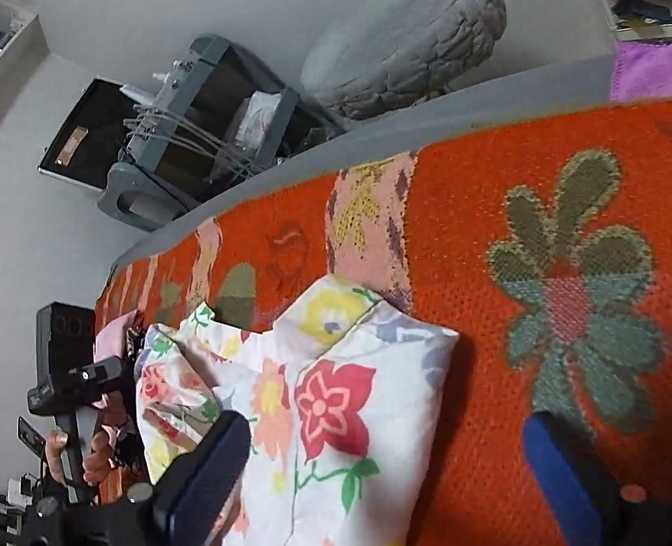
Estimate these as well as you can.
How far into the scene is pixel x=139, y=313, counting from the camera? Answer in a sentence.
Seen from the camera, pixel x=139, y=313 lies at a depth of 51.2 cm.
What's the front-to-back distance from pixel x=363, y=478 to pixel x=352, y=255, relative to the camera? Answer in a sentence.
From the camera, pixel x=352, y=255 is more distant than pixel x=363, y=478 by 7.8 cm.
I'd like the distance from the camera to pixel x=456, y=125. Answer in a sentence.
The distance between the lens and pixel x=456, y=125 is 18.9 cm.
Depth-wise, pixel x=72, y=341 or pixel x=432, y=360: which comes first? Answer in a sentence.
Checking pixel x=72, y=341 against pixel x=432, y=360, the one with less depth is pixel x=432, y=360.
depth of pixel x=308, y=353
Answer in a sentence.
The distance from the camera to pixel x=308, y=353 is 16.5 cm.
